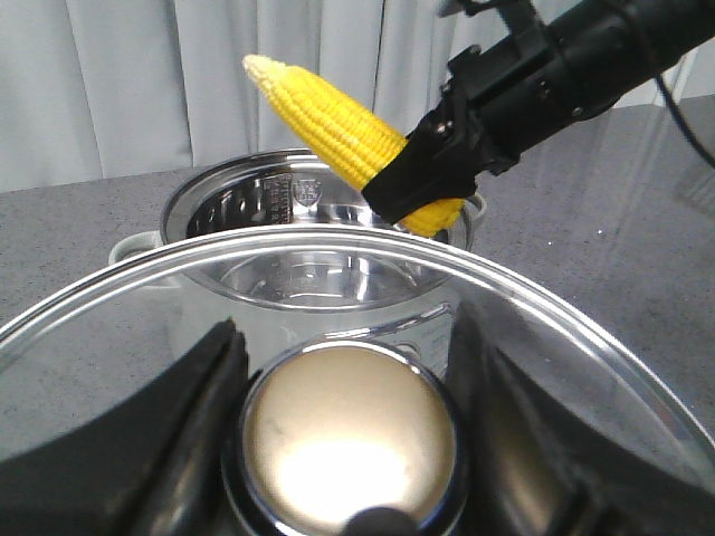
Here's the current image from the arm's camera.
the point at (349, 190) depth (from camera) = 52 cm
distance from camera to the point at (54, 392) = 43 cm
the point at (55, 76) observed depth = 63 cm
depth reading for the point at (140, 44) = 66 cm
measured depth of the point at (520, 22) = 30 cm
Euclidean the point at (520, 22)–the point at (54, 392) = 42 cm
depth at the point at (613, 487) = 7 cm
